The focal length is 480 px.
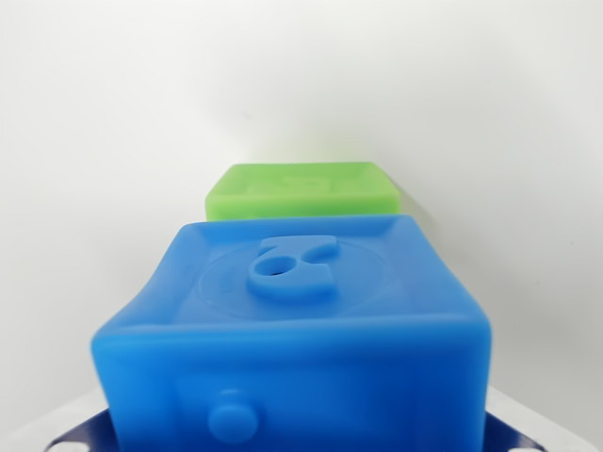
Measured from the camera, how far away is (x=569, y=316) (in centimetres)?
20.0

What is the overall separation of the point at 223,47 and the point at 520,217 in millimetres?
130

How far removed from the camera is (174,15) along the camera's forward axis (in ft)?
0.55

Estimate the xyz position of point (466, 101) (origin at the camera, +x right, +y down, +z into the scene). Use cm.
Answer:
(5.8, -4.6, 17.6)

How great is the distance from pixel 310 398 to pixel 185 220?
0.12 m

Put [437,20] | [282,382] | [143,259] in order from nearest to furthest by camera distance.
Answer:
[282,382], [437,20], [143,259]

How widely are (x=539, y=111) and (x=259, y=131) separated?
0.10 meters

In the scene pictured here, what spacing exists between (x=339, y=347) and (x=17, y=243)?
16.8 cm

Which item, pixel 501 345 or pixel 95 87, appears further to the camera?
pixel 501 345

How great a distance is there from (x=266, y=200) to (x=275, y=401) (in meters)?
0.07

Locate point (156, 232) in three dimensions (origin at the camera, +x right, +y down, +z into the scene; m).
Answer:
(-0.060, 0.002, 0.189)

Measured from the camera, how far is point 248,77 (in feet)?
0.57

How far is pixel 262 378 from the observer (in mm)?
75

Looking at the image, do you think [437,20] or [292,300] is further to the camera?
[437,20]

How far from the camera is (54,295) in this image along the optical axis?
19.6cm

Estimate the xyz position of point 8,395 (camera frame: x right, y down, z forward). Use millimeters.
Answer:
(-131, 74, 209)

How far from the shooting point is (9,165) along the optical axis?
182 millimetres

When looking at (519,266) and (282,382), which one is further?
(519,266)

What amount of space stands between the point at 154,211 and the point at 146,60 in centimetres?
5.6

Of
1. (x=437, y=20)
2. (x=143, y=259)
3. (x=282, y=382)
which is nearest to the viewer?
(x=282, y=382)

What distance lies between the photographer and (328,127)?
178 mm

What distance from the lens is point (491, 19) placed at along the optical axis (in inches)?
6.63

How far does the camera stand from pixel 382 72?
0.17 metres
